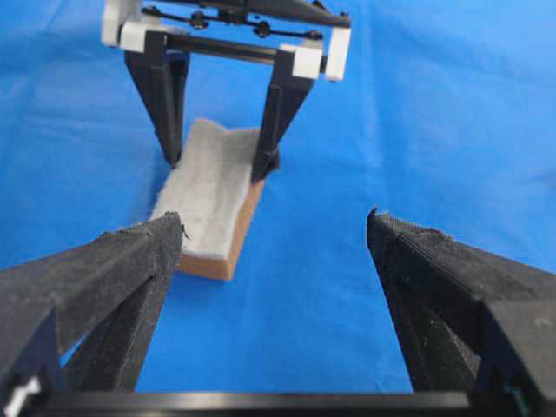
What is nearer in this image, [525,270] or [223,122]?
[525,270]

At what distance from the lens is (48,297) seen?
0.314 ft

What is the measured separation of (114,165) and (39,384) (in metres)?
0.312

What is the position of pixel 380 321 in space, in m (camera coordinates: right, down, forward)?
(0.067, 0.071, 0.333)

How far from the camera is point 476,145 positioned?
1.373ft

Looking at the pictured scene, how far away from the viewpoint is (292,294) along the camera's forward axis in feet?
1.115

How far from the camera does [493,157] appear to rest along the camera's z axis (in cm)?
41.2

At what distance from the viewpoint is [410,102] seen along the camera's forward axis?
0.440 metres

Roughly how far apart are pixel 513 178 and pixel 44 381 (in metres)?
0.383

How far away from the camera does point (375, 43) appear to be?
0.479 metres

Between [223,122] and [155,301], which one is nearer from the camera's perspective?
[155,301]

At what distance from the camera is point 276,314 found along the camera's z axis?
0.332 m

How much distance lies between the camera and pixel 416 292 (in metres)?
0.125

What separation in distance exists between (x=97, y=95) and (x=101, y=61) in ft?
0.125

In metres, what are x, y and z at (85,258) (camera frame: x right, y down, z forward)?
(-0.039, 0.011, 0.118)

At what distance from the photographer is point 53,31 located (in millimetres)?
460

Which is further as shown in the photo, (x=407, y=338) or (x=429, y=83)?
(x=429, y=83)

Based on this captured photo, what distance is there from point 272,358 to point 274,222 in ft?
0.302

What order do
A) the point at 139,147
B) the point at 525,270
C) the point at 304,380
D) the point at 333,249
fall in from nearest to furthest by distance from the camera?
the point at 525,270 → the point at 304,380 → the point at 333,249 → the point at 139,147

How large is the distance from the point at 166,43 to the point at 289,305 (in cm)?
16.8

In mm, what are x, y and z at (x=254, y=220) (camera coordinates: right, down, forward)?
(-9, 10, 369)

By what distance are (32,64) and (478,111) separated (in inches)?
14.01

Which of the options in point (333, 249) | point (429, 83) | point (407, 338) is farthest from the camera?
point (429, 83)
